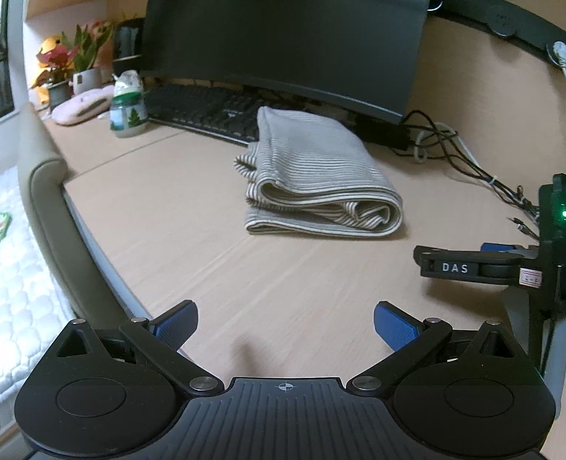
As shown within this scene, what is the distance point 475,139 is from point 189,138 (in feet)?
1.750

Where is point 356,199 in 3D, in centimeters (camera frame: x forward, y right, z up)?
(25.4, 7.0, 2.9)

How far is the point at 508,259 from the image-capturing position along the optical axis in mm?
148

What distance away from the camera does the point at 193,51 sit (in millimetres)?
482

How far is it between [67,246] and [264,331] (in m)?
0.404

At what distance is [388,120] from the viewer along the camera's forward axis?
0.332m

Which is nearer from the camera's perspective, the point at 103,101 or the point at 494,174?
the point at 494,174

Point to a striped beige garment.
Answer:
(317,177)

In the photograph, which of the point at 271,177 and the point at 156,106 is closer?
the point at 271,177

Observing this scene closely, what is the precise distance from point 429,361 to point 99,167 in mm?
476

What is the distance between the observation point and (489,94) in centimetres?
35.5

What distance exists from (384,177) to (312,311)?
163 mm

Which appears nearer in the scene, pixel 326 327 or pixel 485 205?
pixel 326 327

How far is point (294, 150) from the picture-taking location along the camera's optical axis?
0.942ft

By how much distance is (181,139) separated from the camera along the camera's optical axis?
44.2 centimetres

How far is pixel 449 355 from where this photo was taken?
0.253ft

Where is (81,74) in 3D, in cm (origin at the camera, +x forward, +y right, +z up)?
(66.9, -71.9, 56.2)

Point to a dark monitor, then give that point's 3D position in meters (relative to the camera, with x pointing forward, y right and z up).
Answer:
(284, 47), at (0.372, 0.001, 0.291)

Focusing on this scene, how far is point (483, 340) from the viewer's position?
66 millimetres

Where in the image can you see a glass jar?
[129,114]

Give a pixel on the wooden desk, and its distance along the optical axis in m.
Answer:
[180,229], 0.271 m
